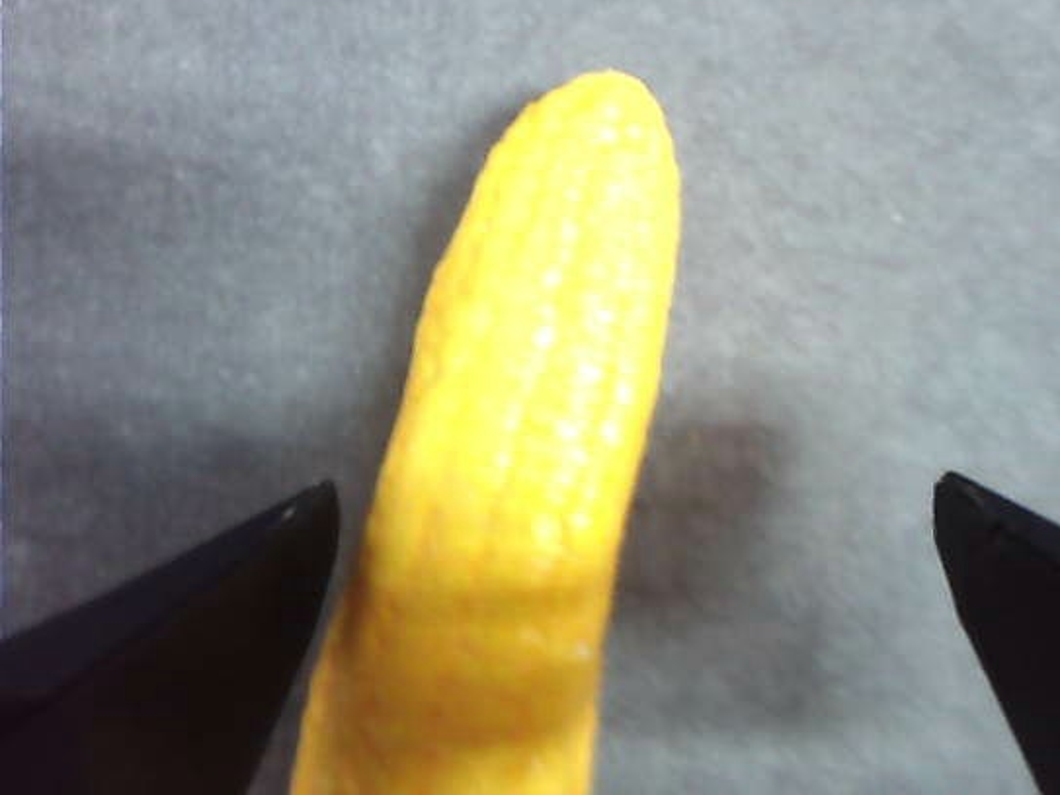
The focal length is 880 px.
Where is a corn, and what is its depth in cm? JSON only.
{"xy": [530, 465], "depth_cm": 12.7}
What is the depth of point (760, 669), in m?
0.162
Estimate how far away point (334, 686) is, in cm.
12.2
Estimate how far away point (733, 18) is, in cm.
17.3
